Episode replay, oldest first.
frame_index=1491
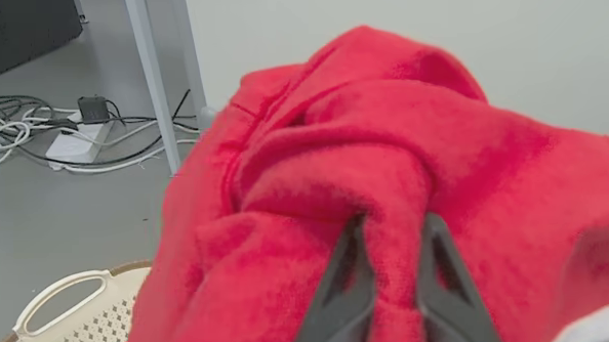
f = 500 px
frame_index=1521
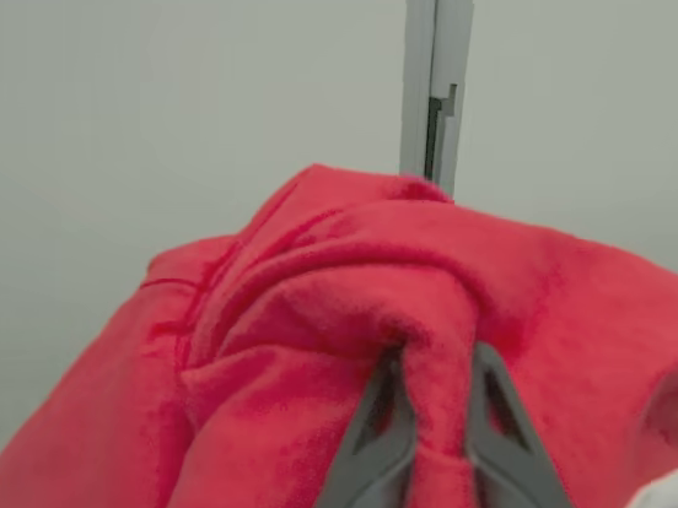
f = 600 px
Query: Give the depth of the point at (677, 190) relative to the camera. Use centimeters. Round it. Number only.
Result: 77
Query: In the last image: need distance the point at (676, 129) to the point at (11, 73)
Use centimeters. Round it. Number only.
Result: 73
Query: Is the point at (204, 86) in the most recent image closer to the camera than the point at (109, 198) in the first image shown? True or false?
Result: True
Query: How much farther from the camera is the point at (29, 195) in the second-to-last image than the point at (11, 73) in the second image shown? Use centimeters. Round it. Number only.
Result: 60
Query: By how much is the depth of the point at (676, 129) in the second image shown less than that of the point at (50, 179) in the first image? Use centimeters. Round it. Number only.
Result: 55
